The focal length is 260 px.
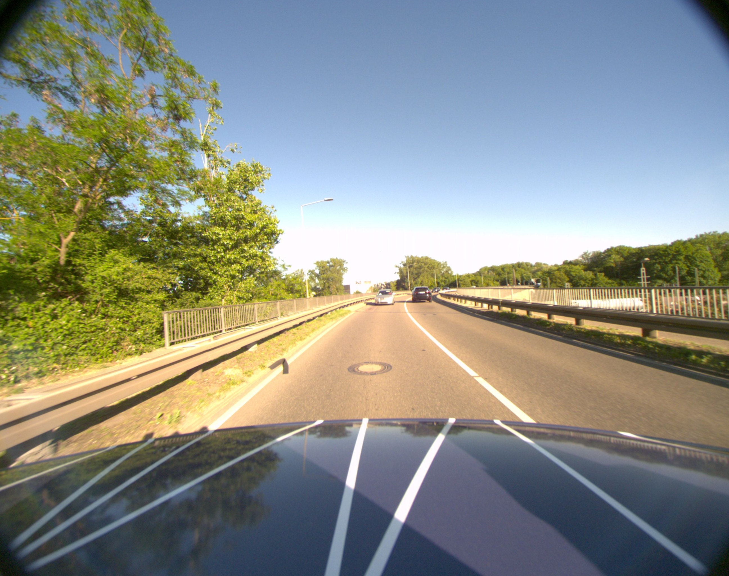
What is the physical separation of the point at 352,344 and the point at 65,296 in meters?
7.03

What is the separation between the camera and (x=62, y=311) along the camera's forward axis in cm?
595

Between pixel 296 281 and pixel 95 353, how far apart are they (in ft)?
47.2

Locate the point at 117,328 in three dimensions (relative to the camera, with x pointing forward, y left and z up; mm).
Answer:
(7000, 6793, -1039)

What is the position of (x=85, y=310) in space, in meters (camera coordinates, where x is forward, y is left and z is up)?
(6.40, 7.00, -0.48)

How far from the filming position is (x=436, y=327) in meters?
10.2

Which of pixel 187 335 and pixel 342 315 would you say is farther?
pixel 342 315

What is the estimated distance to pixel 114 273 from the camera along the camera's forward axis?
684 centimetres

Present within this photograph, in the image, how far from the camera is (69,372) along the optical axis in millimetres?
5401

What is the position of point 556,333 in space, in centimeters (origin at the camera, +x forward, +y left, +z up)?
(782, -581, -129)

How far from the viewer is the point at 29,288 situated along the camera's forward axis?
572 centimetres

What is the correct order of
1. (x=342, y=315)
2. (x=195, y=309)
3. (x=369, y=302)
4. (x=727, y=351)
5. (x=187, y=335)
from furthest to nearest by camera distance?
(x=369, y=302) > (x=342, y=315) > (x=195, y=309) > (x=187, y=335) > (x=727, y=351)

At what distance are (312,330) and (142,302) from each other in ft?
17.3

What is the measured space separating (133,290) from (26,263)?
1.78 m

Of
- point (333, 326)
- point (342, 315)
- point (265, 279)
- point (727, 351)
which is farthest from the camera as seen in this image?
point (265, 279)

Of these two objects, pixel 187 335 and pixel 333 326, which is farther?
pixel 333 326

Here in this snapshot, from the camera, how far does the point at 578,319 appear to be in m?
7.45

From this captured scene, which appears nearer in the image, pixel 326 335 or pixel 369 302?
pixel 326 335

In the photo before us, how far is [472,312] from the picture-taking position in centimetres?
1491

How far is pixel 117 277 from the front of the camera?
6854 mm

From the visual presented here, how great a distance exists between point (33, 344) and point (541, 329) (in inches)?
521

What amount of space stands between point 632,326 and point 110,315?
42.8 ft

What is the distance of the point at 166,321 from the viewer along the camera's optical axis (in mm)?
8443
